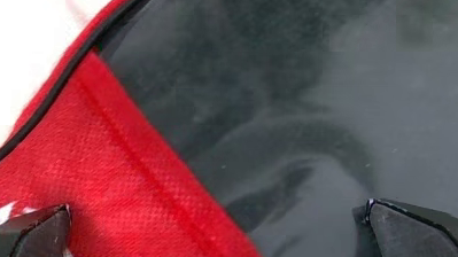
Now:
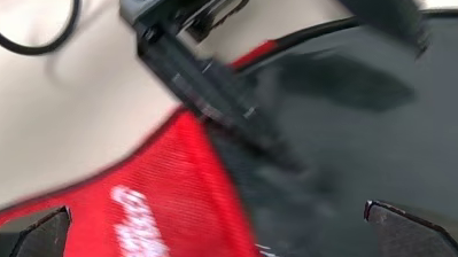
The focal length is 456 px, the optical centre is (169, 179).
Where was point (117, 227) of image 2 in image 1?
out of view
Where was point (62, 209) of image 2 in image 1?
on the gripper
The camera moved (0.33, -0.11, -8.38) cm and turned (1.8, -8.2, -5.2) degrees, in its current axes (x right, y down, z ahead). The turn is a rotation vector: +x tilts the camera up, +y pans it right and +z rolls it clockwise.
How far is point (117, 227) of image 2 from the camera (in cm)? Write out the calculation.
Same point in image 1: out of view, so can't triangulate
Depth by eye ≈ 17.7 cm
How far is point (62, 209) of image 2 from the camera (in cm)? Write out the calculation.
Same point in image 1: it moves with the camera, so can't triangulate
Depth by eye ≈ 10.0 cm
